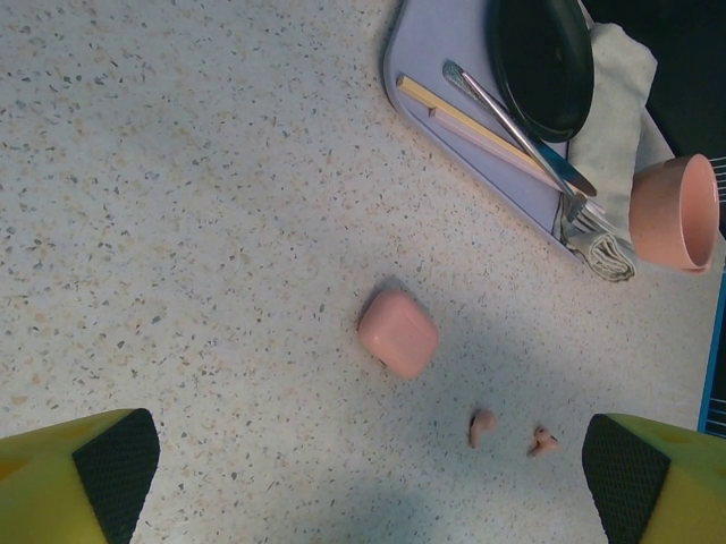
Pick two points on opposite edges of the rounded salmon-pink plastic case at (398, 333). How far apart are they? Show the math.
Actual size ≈ 4.3 cm
Edge pixels: (378, 357), (420, 309)
Size in the image = √((420 − 378)² + (357 − 309)²) = 64 px
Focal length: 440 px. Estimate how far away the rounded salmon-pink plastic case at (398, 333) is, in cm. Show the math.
Distance from the camera = focal length × actual size ÷ size in the image = 440 × 4.3 ÷ 64 = 29.6 cm
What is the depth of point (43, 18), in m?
0.188
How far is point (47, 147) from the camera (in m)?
0.190
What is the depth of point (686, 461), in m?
0.068
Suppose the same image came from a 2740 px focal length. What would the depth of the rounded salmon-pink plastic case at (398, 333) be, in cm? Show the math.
Distance from the camera = focal length × actual size ÷ size in the image = 2740 × 4.3 ÷ 64 = 184.1 cm
